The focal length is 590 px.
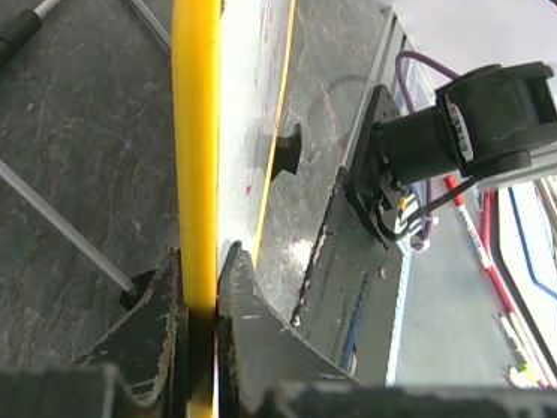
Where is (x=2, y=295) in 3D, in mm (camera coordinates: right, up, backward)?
(-100, -32, -204)

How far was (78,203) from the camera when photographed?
246 mm

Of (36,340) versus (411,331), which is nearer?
(36,340)

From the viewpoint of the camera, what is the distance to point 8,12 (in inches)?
9.42

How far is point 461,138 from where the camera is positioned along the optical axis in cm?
49.9

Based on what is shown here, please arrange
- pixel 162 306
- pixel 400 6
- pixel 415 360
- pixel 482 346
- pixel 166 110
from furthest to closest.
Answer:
1. pixel 400 6
2. pixel 482 346
3. pixel 415 360
4. pixel 166 110
5. pixel 162 306

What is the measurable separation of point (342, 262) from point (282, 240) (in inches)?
3.14

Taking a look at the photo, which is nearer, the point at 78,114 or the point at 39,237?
the point at 39,237

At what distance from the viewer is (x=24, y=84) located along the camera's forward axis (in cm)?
23.7

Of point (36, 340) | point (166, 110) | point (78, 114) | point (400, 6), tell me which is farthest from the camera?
point (400, 6)

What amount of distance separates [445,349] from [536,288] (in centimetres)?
46.8

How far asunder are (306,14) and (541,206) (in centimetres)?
86.5

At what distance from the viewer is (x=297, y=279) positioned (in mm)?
389

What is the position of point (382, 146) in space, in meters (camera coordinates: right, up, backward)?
(0.093, 0.058, -0.546)

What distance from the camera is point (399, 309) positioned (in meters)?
0.51

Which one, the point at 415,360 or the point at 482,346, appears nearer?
the point at 415,360

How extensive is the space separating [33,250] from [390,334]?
0.33m

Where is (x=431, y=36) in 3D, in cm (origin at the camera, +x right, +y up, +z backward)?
(20.5, 23.2, -80.8)

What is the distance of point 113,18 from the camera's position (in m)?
0.30

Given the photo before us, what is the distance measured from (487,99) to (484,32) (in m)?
0.36

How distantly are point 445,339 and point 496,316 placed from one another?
0.729 feet

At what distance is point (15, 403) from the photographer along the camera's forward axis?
0.03 metres

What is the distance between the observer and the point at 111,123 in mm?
277
